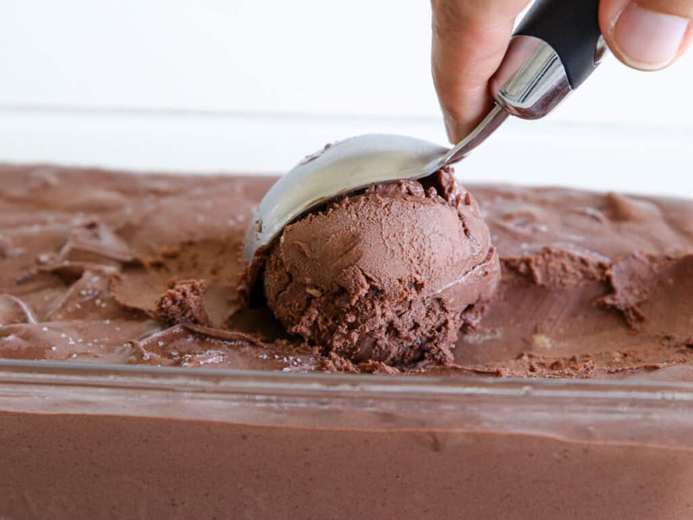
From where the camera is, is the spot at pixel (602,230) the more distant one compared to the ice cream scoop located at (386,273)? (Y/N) Y
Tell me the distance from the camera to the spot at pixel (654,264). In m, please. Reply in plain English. Roughly 0.254 metres.
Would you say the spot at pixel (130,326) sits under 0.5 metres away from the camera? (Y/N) Y
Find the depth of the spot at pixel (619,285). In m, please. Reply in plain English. Its depth is about 0.249 metres.
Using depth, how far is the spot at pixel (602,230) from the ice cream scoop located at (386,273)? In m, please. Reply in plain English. I get 0.084 metres.
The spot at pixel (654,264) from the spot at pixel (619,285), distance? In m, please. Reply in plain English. Straight line: 0.012 metres.
